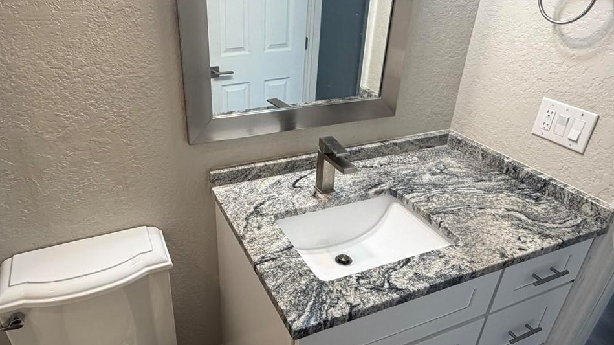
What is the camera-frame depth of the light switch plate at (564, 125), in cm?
126.2
